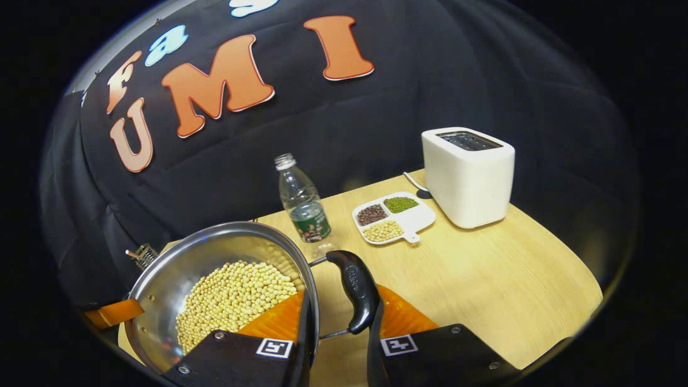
**Question:** Tell me if the white toaster seen at 469,175 is beyond 20 cm from the camera. (Y/N)
**Answer:** Y

**Question:** Tell me if the pot seen at 180,269 is beyond 30 cm from the camera. (Y/N)
**Answer:** N

**Question:** Tell me if the spot at pixel 231,175 is beyond 40 cm from the camera. (Y/N)
**Answer:** Y

**Question:** Tell me if the spot at pixel 387,271 is beyond 20 cm from the camera. (Y/N)
**Answer:** Y

